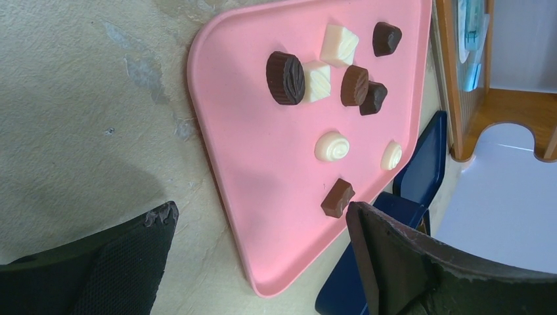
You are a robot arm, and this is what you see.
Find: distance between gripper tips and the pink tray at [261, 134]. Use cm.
6.4 centimeters

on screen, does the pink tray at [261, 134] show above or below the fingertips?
above

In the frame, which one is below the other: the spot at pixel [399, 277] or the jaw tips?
the spot at pixel [399, 277]

